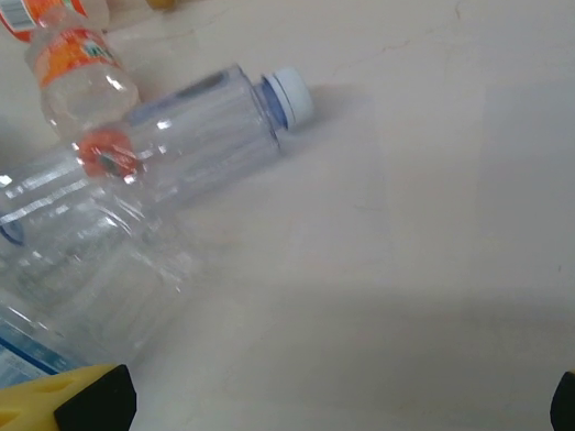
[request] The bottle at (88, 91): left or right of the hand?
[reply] left
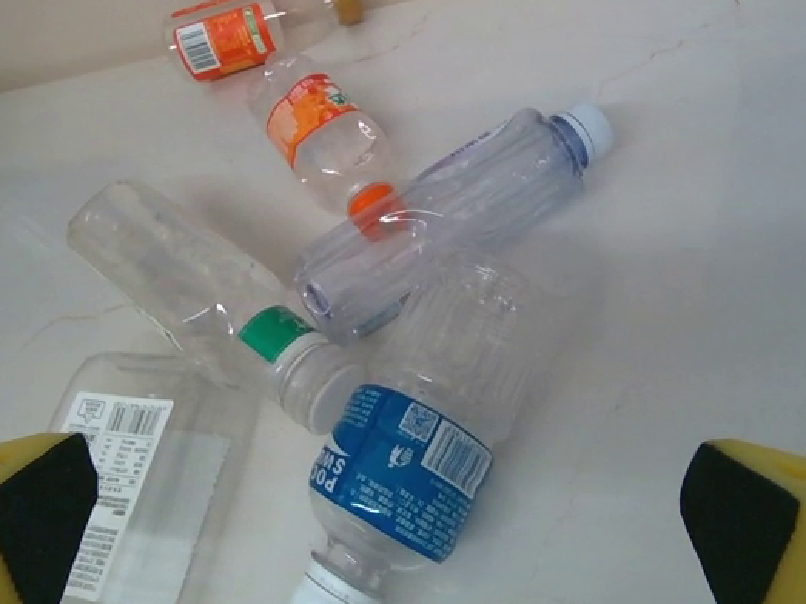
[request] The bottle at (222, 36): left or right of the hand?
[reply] left
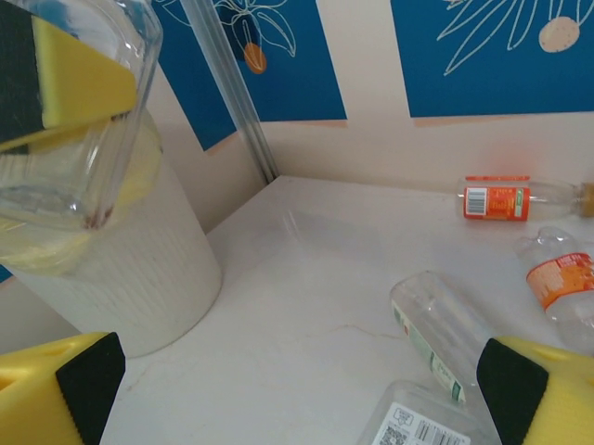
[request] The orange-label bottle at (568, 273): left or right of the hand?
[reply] right
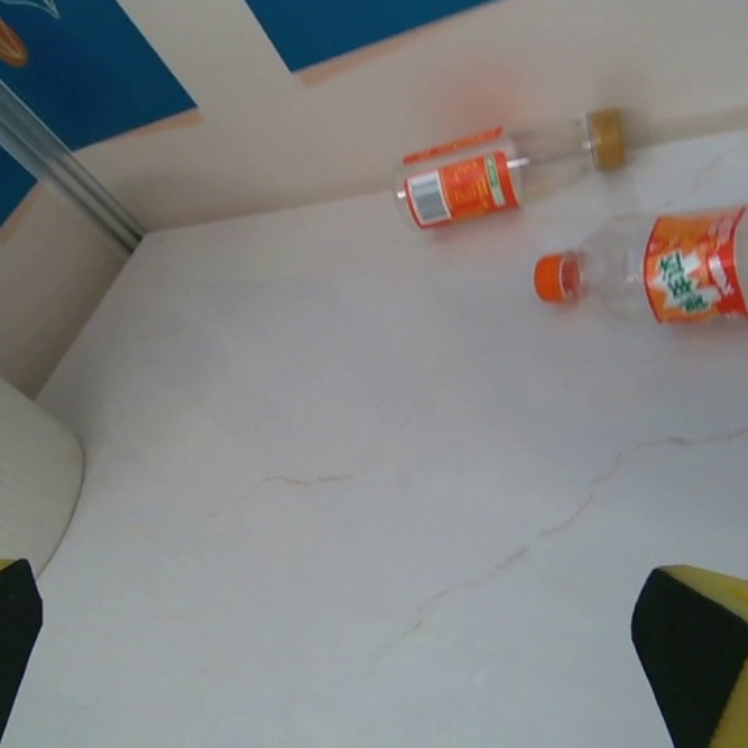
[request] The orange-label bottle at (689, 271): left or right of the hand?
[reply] right
